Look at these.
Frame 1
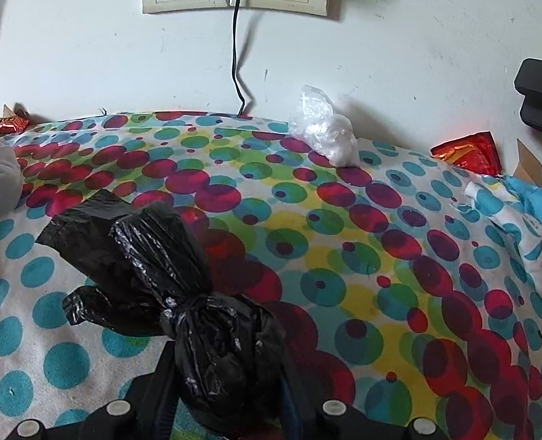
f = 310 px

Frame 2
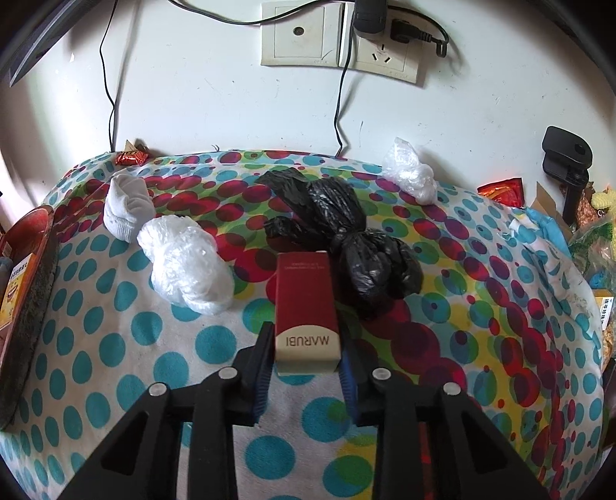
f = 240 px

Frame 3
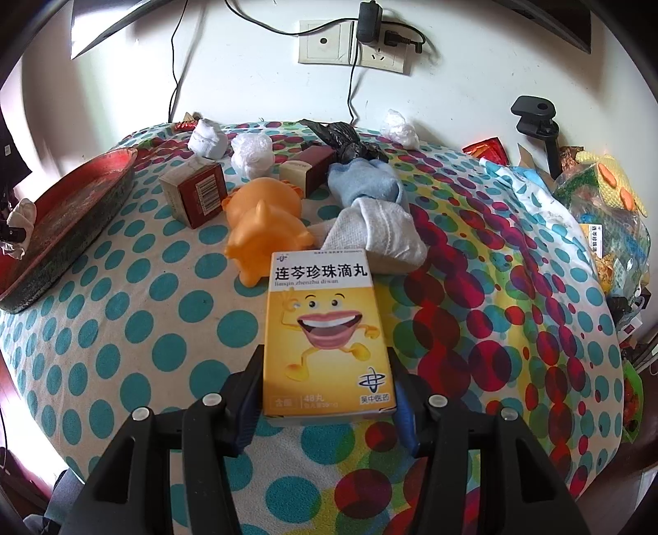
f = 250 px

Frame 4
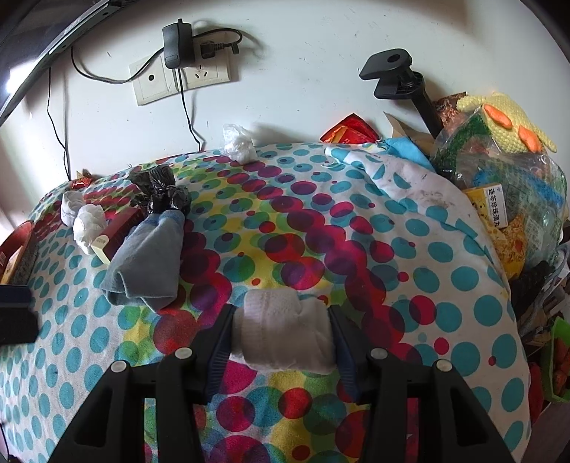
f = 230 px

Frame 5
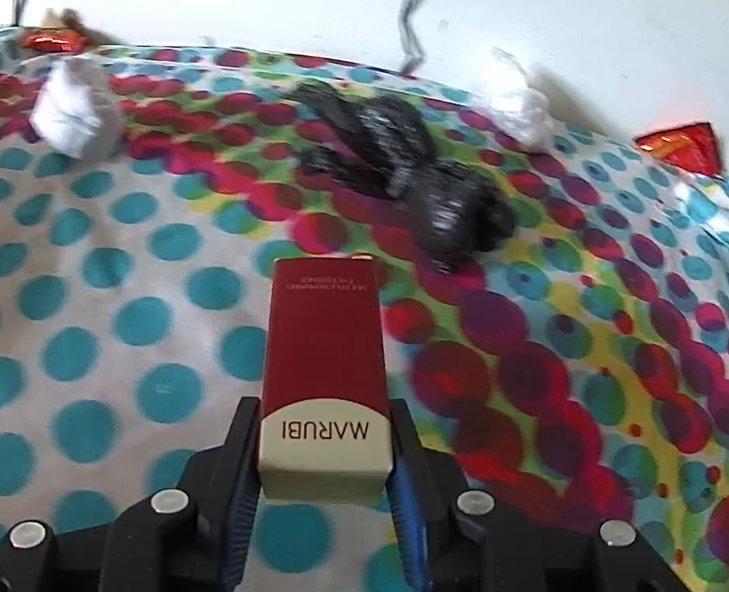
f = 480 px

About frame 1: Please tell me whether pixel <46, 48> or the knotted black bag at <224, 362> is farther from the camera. pixel <46, 48>
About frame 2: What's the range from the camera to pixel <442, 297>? 149mm
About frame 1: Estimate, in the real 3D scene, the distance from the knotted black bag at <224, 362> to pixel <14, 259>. 164mm
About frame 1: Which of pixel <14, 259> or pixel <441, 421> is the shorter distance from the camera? pixel <441, 421>
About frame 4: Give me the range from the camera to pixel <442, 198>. 189mm
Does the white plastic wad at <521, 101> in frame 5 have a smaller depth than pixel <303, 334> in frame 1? no
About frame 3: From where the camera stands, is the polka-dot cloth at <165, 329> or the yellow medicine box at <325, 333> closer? the yellow medicine box
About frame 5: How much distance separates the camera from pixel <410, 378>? 178mm
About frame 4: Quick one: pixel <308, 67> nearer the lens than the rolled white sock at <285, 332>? no
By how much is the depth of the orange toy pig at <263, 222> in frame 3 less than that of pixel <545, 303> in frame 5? 87mm
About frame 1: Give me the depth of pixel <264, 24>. 244mm
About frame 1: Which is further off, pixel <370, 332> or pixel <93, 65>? pixel <93, 65>
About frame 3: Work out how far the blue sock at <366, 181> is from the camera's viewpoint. 162mm
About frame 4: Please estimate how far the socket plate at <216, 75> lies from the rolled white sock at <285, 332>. 351mm
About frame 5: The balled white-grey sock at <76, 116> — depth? 201mm
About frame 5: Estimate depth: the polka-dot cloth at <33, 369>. 150mm
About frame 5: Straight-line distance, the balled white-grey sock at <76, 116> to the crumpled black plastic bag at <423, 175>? 179mm
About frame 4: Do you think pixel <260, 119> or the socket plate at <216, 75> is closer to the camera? the socket plate at <216, 75>
